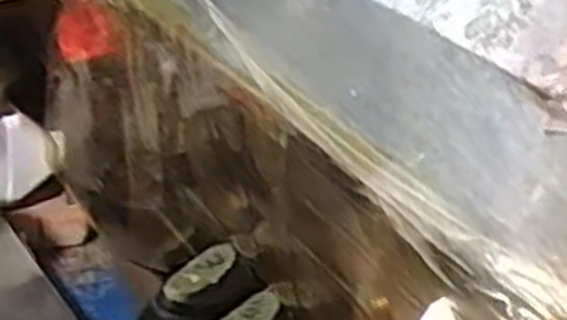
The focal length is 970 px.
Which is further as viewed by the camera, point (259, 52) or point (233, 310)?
point (233, 310)

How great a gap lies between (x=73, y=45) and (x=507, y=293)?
23.21 inches

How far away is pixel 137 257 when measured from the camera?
3.707 ft

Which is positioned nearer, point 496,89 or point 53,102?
point 496,89

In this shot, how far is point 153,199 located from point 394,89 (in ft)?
1.731

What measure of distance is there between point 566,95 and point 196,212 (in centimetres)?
69.4

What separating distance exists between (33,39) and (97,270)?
284 mm

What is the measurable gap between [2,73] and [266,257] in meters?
0.357

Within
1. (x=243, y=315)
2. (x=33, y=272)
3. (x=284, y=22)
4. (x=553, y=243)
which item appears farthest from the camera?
(x=33, y=272)

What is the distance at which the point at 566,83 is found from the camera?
0.530 metres

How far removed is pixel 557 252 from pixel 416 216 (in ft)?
0.412

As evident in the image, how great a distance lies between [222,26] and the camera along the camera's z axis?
0.819m

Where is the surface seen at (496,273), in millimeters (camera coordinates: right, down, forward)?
(135, 72, 612)

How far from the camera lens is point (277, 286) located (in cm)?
98.6

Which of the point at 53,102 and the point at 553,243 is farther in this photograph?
the point at 53,102

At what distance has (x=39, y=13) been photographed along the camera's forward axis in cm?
100.2

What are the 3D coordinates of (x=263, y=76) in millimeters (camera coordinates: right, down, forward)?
(-16, -68, 788)

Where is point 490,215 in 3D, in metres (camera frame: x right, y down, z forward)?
(0.131, 0.035, 0.607)

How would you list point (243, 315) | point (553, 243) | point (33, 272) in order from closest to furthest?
1. point (553, 243)
2. point (243, 315)
3. point (33, 272)

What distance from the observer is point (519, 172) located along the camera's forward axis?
57.5 centimetres

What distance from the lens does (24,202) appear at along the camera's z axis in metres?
1.156

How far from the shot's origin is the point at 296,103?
2.485 feet

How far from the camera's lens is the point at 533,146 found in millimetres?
552
